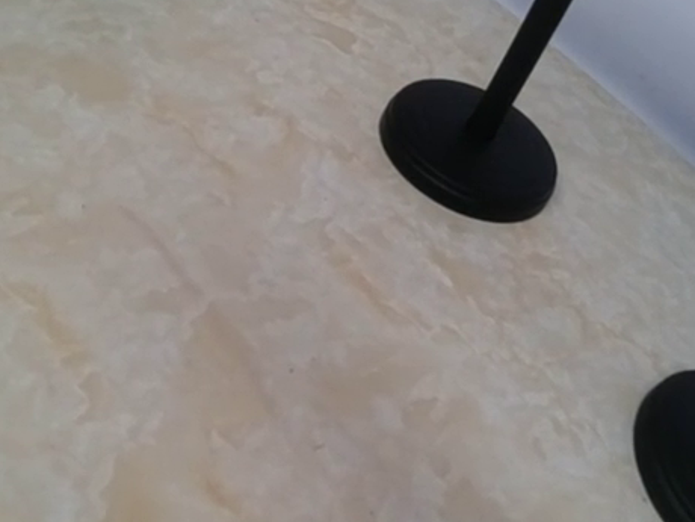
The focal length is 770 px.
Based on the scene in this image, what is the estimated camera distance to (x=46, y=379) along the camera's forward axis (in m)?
0.285

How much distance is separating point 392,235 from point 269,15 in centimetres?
19.9

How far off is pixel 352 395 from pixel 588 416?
122 mm

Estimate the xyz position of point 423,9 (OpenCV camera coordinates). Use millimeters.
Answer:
(59, -192, 578)

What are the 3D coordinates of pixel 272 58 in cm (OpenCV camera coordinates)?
(-4.6, -12.6, 47.3)

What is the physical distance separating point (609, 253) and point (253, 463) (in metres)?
0.266

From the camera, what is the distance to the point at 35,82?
392 mm

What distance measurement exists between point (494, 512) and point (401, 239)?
15.0 centimetres

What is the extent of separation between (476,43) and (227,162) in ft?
0.854

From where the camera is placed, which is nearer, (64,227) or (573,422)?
(64,227)

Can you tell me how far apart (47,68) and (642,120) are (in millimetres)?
462

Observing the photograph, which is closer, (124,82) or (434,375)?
(434,375)

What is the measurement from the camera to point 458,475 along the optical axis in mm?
318

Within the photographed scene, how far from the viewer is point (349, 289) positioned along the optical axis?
1.202 feet

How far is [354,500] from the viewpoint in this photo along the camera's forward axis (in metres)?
0.295

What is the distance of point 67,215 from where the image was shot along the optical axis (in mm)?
340

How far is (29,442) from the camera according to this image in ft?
0.872

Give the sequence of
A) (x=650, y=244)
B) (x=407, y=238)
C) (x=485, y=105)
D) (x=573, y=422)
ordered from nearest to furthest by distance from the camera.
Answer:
(x=573, y=422) < (x=407, y=238) < (x=485, y=105) < (x=650, y=244)

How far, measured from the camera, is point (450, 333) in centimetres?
37.0

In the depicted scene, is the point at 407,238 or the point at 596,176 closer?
the point at 407,238

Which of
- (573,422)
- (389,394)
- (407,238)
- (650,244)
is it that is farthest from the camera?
(650,244)

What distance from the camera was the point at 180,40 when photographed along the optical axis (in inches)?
17.98

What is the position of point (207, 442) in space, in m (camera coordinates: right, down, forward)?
(-0.054, 0.070, 0.291)
